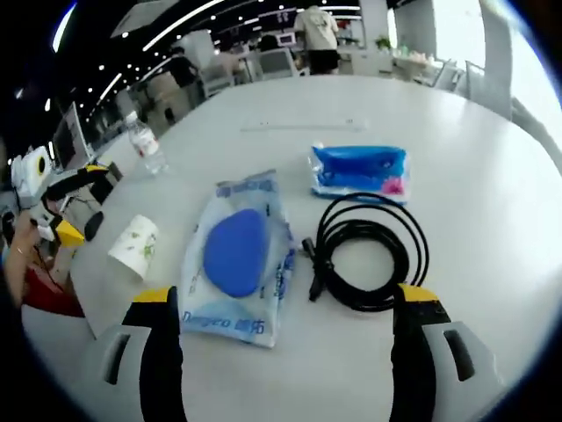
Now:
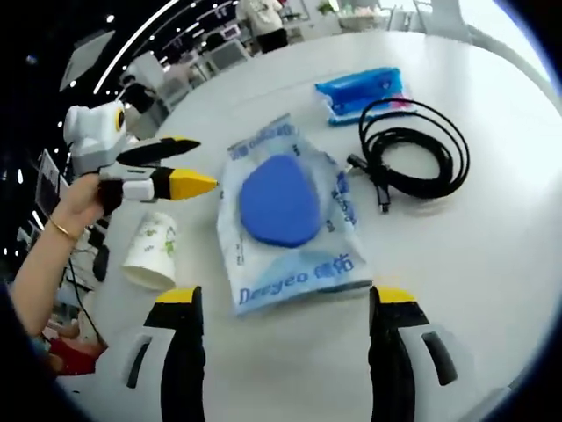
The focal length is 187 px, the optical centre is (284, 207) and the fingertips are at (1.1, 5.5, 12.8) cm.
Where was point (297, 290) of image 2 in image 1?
[218, 331]
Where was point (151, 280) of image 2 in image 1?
[127, 273]
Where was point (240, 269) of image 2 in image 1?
[189, 296]
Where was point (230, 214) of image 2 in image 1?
[197, 248]
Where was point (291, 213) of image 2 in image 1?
[238, 269]
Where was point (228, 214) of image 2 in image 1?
[196, 247]
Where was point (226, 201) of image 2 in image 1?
[197, 235]
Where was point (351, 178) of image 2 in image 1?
[299, 258]
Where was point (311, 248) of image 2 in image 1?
[242, 303]
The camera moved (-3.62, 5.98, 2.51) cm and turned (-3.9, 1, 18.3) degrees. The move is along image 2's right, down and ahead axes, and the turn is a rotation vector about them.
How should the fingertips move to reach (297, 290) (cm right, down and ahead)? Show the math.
Match in image 1: (218, 331)
Lens distortion: too large to triangulate
Estimated depth ≈ 11.1 cm
Right of the camera ≈ 0.8 cm
Down from the camera ≈ 5.3 cm
Offset = (right, down, depth) - fingertips = (0.8, 5.3, 11.1) - (1.1, 5.5, 12.8) = (-0.3, -0.2, -1.7) cm
Between the fingers? yes
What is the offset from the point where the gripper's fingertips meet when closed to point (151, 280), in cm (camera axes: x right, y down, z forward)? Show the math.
Match in image 1: (127, 273)
Lens distortion: too large to triangulate
Estimated depth ≈ 16.2 cm
Right of the camera ≈ -15.3 cm
Down from the camera ≈ 8.4 cm
Offset = (right, down, depth) - fingertips = (-15.3, 8.4, 16.2) - (1.1, 5.5, 12.8) = (-16.4, 2.9, 3.4) cm
Between the fingers? no
